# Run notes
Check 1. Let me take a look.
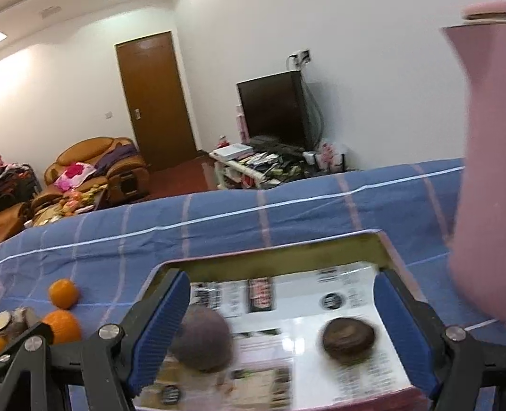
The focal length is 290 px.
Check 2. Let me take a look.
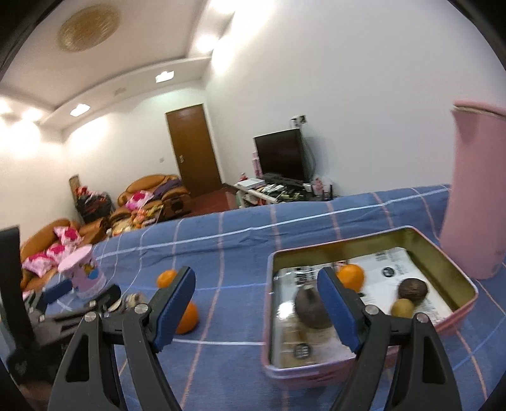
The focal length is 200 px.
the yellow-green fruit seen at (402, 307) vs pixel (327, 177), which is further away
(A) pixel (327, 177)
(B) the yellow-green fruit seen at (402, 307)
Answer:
A
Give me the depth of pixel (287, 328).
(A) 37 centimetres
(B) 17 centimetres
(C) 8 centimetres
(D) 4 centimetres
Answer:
B
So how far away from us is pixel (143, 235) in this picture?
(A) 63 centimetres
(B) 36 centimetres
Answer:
B
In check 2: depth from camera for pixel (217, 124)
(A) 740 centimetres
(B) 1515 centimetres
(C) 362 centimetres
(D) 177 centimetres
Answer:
C
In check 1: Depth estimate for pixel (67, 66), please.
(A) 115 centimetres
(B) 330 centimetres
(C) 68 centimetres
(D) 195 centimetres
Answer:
B
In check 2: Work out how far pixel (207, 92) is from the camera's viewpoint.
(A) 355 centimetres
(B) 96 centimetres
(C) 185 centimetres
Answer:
A
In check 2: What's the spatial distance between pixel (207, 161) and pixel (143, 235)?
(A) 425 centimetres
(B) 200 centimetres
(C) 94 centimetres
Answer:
A
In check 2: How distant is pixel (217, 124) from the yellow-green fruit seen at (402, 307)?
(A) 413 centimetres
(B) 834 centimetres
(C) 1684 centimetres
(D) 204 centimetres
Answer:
A
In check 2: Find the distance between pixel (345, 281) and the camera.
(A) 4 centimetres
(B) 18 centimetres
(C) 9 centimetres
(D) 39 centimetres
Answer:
B
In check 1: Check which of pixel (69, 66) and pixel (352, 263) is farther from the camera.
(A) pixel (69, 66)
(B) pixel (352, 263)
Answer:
A
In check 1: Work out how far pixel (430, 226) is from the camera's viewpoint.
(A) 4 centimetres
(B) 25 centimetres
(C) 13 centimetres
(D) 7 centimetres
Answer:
B
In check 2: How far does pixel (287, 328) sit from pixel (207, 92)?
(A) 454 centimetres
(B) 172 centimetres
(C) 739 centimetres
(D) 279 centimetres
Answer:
A
